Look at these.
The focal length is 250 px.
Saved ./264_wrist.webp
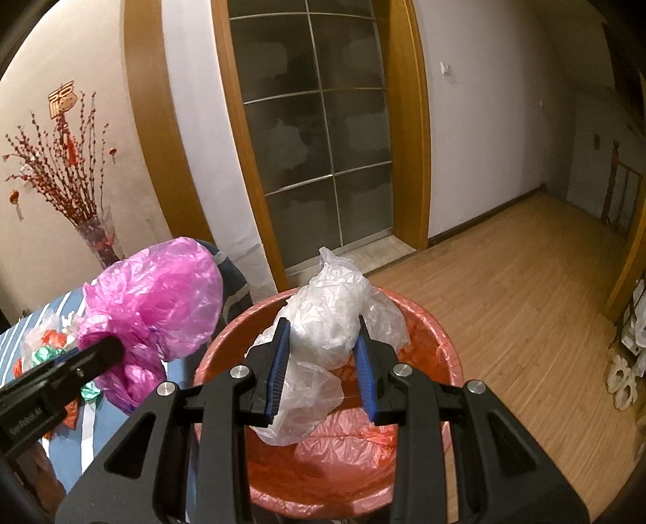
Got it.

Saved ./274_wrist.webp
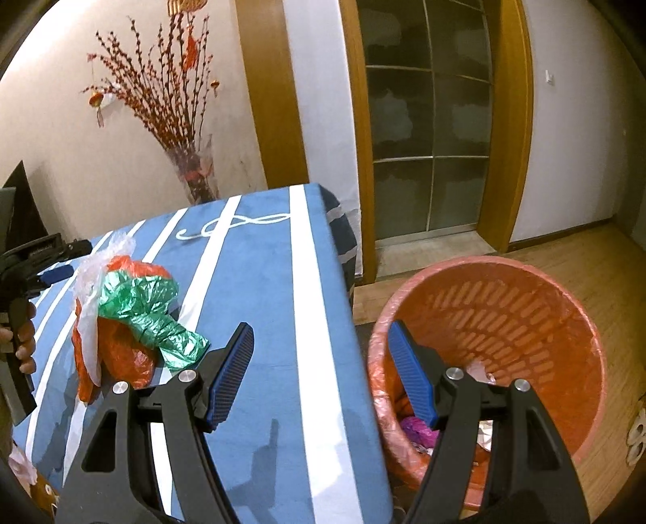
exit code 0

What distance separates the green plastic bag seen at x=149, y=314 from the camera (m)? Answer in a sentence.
From the lens, the green plastic bag seen at x=149, y=314 is about 0.190 m away.
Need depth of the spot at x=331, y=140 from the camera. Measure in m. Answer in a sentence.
The camera sees the spot at x=331, y=140 at a depth of 0.861 m.
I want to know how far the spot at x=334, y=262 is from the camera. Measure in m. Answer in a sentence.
In camera coordinates, the spot at x=334, y=262 has a depth of 0.284 m.
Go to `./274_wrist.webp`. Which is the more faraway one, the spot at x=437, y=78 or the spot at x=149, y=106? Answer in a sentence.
Of the spot at x=437, y=78 and the spot at x=149, y=106, the one with the larger depth is the spot at x=437, y=78.
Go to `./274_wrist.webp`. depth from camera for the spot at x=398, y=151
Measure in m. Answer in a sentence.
The range from the camera to the spot at x=398, y=151 is 1.206 m.
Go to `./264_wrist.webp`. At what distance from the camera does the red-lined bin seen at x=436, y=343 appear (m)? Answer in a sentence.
Measured from the camera, the red-lined bin seen at x=436, y=343 is 0.233 m away.
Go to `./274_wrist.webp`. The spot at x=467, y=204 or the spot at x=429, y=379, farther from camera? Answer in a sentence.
Of the two, the spot at x=467, y=204 and the spot at x=429, y=379, the farther is the spot at x=467, y=204.
